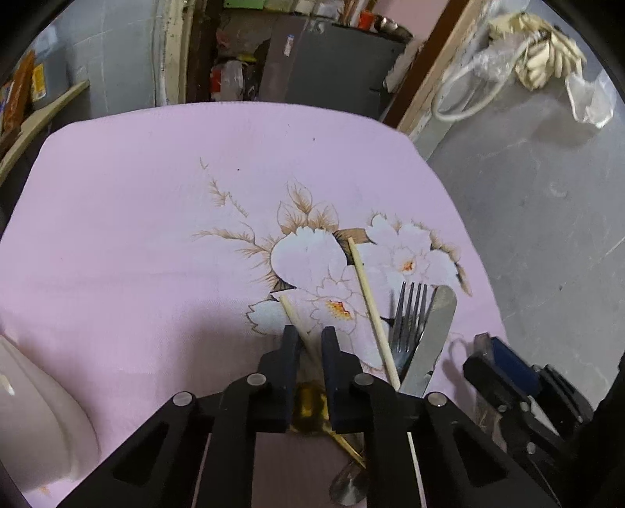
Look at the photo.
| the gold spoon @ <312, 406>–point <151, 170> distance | 19.5 cm |
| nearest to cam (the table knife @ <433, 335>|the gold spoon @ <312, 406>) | the gold spoon |
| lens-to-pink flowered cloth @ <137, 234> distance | 12.3 cm |
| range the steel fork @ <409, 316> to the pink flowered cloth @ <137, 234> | 18.5 cm |
